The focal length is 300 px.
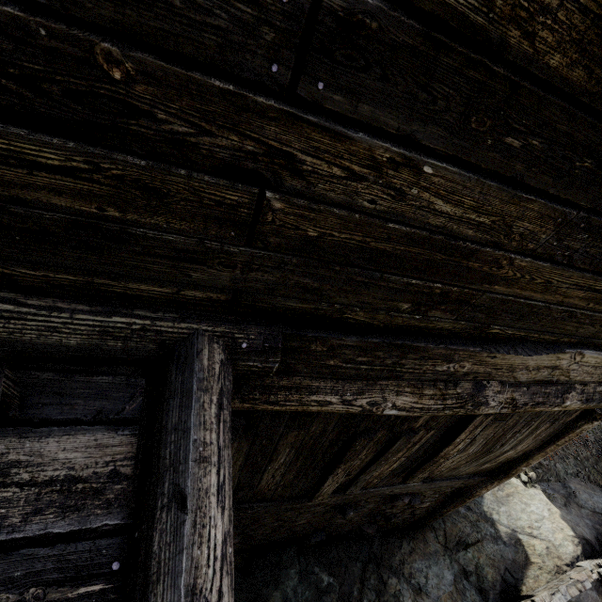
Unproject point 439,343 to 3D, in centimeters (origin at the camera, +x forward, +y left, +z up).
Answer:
(221, -102, -31)

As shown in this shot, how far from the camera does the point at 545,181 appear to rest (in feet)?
4.22

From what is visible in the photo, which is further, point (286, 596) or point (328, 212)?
point (286, 596)

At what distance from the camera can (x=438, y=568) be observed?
629cm

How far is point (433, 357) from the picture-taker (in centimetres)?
227

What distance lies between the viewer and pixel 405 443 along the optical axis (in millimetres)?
3131

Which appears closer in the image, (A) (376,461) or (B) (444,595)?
(A) (376,461)

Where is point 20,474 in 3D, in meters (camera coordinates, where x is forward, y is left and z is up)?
(1.20, 1.12, -0.69)

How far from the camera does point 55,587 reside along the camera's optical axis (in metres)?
1.06

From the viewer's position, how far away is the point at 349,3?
78 cm

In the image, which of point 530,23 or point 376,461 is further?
point 376,461

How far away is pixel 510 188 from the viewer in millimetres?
1294

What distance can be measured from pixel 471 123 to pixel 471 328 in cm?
156

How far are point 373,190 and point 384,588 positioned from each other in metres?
7.65

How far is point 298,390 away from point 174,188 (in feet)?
5.08

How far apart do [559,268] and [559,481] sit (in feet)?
36.8

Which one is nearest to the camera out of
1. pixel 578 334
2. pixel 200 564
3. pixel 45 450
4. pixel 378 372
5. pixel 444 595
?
pixel 200 564

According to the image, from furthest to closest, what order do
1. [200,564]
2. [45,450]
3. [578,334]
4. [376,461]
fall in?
[376,461], [578,334], [45,450], [200,564]

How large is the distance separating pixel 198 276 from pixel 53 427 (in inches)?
35.8

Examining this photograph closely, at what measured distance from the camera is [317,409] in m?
2.28

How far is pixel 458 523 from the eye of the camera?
7.04 metres

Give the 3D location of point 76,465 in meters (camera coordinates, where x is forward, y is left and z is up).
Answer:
(1.28, 0.95, -0.70)

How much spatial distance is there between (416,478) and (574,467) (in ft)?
31.3
